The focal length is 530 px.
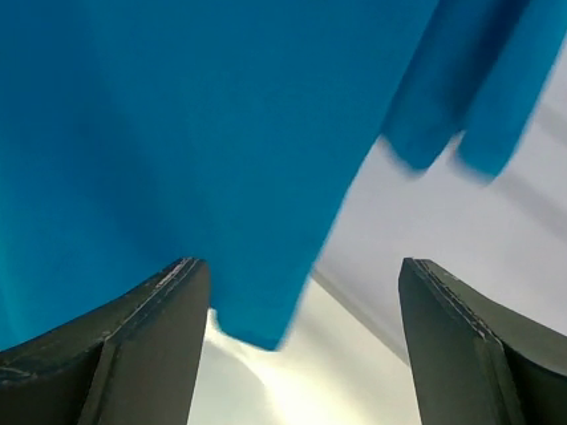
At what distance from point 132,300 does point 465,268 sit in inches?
25.52

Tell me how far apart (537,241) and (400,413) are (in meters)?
0.287

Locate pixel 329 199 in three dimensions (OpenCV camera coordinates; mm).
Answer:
(31, -8, 346)

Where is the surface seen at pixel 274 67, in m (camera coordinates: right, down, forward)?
(-0.005, -0.078, 0.278)

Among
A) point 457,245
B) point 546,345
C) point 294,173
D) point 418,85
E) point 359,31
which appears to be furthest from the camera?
point 457,245

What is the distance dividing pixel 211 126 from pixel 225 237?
0.108 m

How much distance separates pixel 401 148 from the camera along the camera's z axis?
0.323 metres

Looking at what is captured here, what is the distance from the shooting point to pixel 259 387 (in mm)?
638

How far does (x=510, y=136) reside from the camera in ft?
0.914

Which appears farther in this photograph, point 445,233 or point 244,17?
point 445,233

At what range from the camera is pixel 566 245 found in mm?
607

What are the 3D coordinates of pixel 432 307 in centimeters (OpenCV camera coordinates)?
(3.2, 2.1, 11.3)

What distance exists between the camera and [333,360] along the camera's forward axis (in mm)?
711

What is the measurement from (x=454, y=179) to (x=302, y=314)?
280 millimetres

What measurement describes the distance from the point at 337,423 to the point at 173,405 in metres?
0.579

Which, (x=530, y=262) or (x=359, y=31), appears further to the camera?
(x=530, y=262)

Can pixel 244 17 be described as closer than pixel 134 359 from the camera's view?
No

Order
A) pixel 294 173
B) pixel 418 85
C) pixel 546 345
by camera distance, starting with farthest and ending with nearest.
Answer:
pixel 294 173 → pixel 418 85 → pixel 546 345

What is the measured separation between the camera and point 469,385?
0.088 m

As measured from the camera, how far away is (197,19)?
26.3 centimetres

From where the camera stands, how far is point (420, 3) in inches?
9.76

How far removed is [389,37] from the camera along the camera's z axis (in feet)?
0.859

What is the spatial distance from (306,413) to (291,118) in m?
0.451
